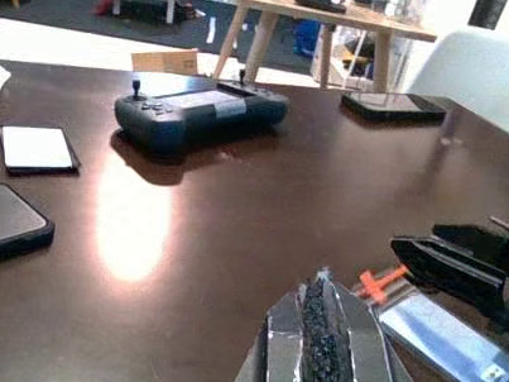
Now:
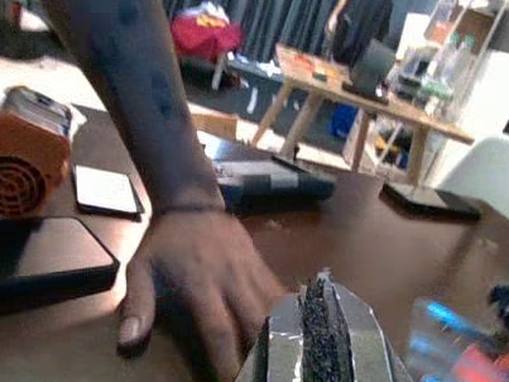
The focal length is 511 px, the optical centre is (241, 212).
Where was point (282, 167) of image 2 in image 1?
[229, 94]
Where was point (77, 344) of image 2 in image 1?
[13, 318]
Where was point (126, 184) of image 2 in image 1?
[60, 137]
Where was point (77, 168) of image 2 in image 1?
[4, 129]
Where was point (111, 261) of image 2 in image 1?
[45, 223]
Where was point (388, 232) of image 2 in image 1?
[350, 145]
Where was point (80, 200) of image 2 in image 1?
[8, 163]
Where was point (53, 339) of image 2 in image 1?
out of view
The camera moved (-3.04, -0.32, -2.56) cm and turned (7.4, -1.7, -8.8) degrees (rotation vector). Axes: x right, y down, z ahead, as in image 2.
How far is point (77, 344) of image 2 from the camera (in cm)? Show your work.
Same point in image 1: (13, 318)
Lens distortion: small
With the camera's turn undone = (13, 318) rotated by (-7.4, 1.7, 8.8) degrees = (5, 351)
Parallax in x = 5 - 77 = -72 px
Pixels from centre = 5 - 241 = -236 px
Depth = (focal length * move right - pixels from centre * move ahead) / parallax = (511 * (-3.04) - (-236) * (-2.56)) / (-72) = (-1553.44 - 604.16) / (-72) = -2157.6 / (-72) = 30.0 cm
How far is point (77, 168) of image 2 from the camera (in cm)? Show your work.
Same point in image 1: (4, 129)
Lens distortion: small
With the camera's turn undone = (4, 129) rotated by (-7.4, 1.7, 8.8) degrees = (36, 163)
Parallax in x = 36 - 77 = -41 px
Pixels from centre = 36 - 241 = -205 px
Depth = (focal length * move right - pixels from centre * move ahead) / parallax = (511 * (-3.04) - (-205) * (-2.56)) / (-41) = (-1553.44 - 524.8) / (-41) = -2078.24 / (-41) = 50.7 cm
